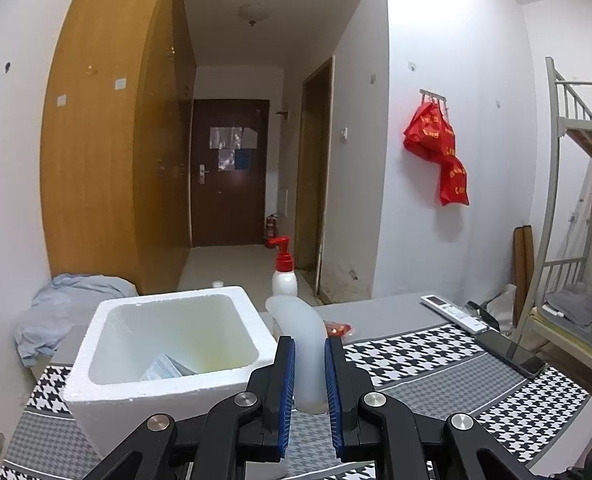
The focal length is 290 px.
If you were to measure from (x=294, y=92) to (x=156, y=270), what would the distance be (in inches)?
99.42

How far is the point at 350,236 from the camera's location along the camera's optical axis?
1854mm

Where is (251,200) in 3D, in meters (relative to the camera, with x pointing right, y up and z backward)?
(-0.618, 0.549, -3.924)

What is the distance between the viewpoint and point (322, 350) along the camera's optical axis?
0.401 feet

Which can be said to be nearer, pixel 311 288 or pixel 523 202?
pixel 523 202

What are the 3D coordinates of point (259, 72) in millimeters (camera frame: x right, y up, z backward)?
(-533, 2374, -3522)

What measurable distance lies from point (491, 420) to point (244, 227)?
3867 mm

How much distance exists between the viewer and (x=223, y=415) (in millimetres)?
67

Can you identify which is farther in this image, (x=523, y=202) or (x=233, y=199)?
(x=233, y=199)

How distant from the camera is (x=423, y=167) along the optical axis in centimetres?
147.5

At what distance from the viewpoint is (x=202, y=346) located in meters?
0.315

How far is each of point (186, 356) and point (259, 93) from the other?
13.011 ft

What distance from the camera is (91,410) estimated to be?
134 millimetres

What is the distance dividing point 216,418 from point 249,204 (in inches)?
155.54

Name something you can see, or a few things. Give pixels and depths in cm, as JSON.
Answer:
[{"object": "open white foam box", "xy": [158, 393], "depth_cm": 15.5}, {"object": "small packet", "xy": [167, 368], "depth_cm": 25.0}]

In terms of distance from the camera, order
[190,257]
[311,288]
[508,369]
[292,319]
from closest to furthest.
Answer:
[292,319], [508,369], [311,288], [190,257]

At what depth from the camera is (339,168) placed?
1988 mm

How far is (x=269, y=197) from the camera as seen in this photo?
3983 mm
